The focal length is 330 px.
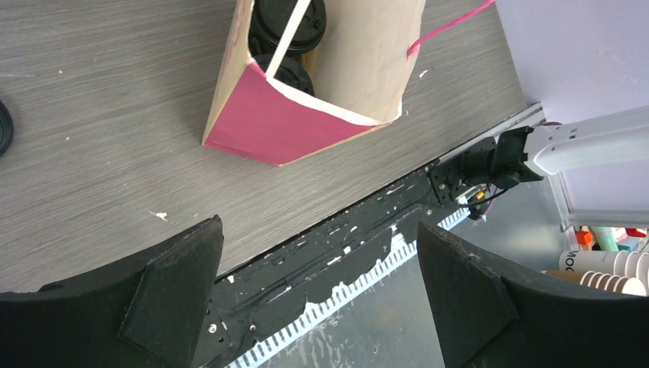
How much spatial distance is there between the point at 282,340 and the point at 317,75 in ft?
1.176

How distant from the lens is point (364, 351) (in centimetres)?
51.5

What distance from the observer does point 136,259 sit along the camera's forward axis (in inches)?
3.77

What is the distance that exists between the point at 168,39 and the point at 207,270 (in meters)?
0.386

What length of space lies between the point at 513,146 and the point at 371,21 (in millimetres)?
341

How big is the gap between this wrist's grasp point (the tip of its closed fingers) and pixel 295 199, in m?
0.332

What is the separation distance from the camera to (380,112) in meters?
0.244

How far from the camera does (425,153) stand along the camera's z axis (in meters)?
0.602

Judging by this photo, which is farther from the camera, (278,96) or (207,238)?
(278,96)

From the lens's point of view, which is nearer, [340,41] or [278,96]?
[278,96]

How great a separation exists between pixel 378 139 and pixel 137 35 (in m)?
0.369

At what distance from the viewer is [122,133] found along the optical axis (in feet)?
1.257

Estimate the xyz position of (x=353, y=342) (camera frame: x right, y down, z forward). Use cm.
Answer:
(4.4, 24.0, 50.6)

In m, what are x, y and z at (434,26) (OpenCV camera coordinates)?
(0.212, -0.307, 0.632)

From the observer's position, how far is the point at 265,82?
0.192 metres

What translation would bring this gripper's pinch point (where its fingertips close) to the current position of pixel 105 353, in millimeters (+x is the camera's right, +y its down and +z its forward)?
(-44, 18, -79)

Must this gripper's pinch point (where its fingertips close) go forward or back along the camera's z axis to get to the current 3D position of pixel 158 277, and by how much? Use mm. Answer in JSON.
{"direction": "back", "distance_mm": 58}

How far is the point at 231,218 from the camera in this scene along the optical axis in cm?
43.6

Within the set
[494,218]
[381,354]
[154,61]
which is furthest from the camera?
[494,218]

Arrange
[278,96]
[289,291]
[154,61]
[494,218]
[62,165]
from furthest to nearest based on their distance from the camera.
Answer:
1. [494,218]
2. [289,291]
3. [154,61]
4. [62,165]
5. [278,96]

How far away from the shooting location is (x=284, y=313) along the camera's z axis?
0.459m

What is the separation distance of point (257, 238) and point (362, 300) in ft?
0.646

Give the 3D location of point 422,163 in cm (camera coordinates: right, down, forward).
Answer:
(17.8, -4.1, 59.8)

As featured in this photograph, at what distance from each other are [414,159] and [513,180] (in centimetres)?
16.0

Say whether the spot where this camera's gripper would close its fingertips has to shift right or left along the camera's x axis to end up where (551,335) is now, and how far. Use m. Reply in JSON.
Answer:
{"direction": "right", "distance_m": 0.045}

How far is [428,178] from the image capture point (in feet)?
1.964

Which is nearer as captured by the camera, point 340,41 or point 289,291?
point 340,41
